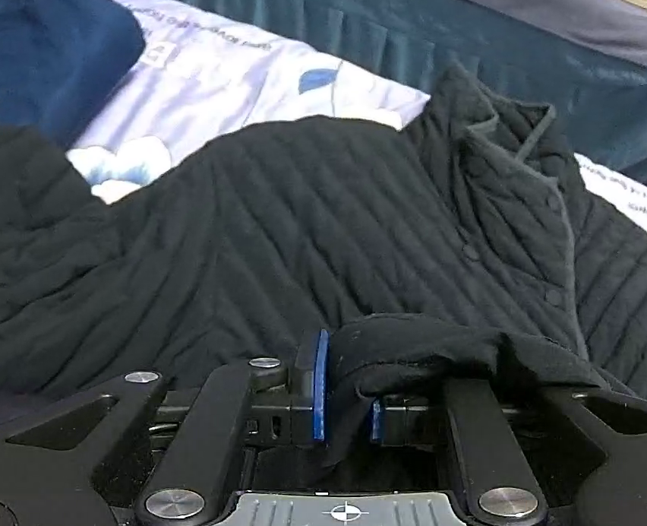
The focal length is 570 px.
> Between point [222, 61] and point [639, 1], which is at greater depth?
point [639, 1]
> Looking at this photo, is point [225, 343] or point [434, 166] farther from where the picture was taken?
point [434, 166]
> Distance of point [639, 1] relative to point [216, 99]? [millimeters]
727
> Is point [137, 220] nearer to the point the photo was taken from than point [128, 64]?
Yes
